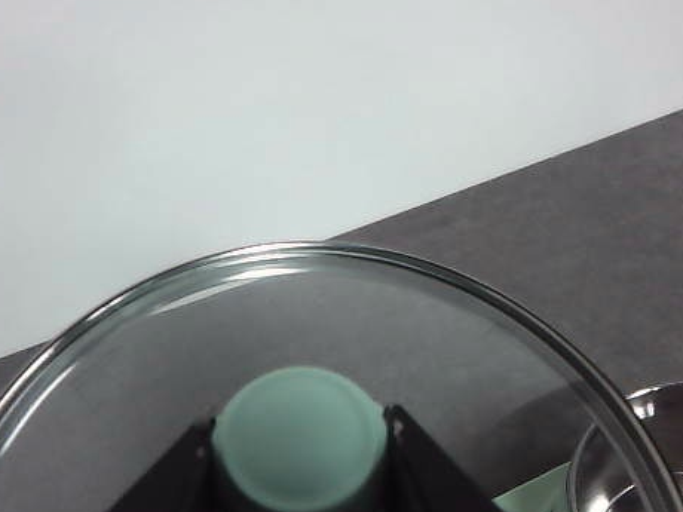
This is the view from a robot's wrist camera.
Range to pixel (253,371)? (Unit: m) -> ~0.193 m
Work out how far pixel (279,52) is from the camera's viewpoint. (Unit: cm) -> ~53.1 cm
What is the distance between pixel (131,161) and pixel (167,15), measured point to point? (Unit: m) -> ~0.116 m
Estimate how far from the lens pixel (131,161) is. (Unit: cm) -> ~52.6 cm
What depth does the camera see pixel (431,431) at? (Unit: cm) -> ~42.5 cm
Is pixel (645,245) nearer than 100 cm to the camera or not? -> yes
